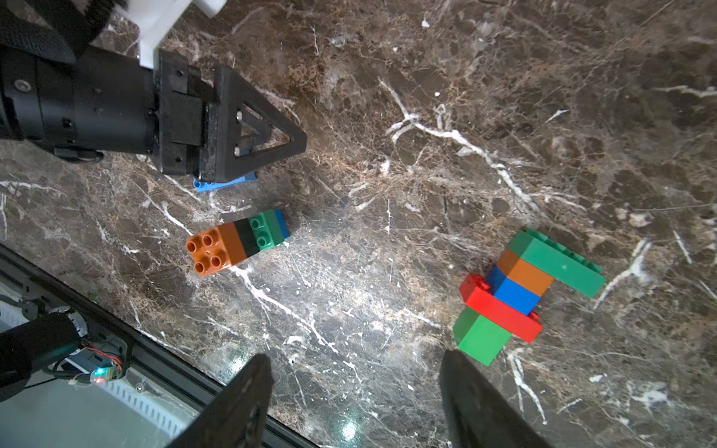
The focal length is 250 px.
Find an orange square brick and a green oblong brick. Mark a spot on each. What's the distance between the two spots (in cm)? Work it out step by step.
Orange square brick: at (516, 268), depth ~ 21.4 cm
Green oblong brick: at (579, 273), depth ~ 20.4 cm
Gap across the image ~ 4.5 cm
Depth gap = 21.4 - 20.4 = 1.0 cm
Total distance = sqrt(gap across the image**2 + depth gap**2) = sqrt(4.5**2 + 1.0**2) = 4.6 cm
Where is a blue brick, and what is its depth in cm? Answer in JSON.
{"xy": [506, 290], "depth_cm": 21.8}
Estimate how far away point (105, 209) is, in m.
0.339
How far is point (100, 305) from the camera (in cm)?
37.4
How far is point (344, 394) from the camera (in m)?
0.311
